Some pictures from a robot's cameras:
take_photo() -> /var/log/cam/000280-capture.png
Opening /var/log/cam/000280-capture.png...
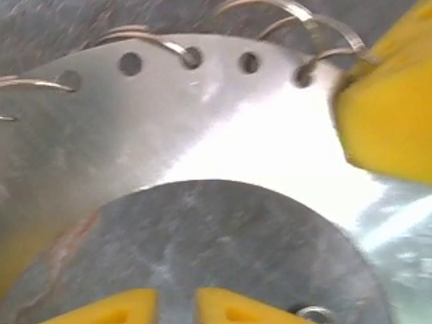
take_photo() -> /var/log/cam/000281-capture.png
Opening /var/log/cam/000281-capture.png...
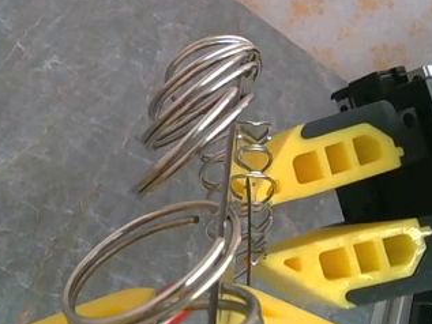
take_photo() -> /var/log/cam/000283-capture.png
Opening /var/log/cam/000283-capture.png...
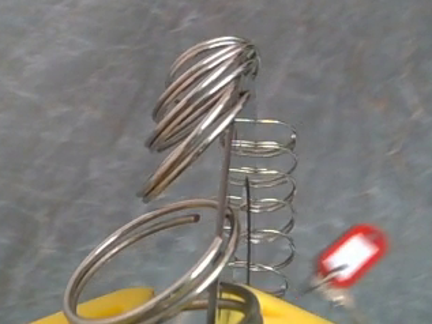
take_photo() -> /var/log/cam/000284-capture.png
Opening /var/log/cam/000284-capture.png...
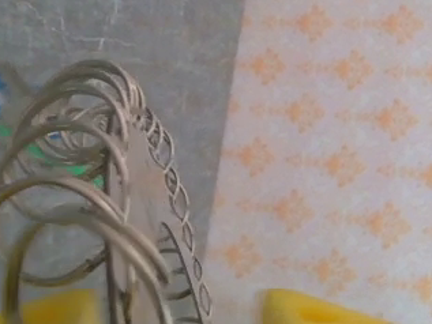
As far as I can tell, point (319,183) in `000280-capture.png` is 0.110 m from the camera.
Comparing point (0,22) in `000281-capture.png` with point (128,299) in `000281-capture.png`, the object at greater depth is point (0,22) in `000281-capture.png`.
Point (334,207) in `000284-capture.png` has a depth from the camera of 0.751 m.
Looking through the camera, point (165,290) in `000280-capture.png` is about 0.141 m away.
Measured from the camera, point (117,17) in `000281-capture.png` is 0.548 m away.
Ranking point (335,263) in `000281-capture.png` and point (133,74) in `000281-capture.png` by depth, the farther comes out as point (133,74) in `000281-capture.png`.
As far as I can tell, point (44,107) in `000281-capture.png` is 0.409 m from the camera.
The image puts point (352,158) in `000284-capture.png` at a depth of 0.757 m.
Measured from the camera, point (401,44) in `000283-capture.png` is 0.439 m away.
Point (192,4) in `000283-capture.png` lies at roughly 0.452 m from the camera.
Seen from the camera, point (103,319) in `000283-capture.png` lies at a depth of 0.078 m.
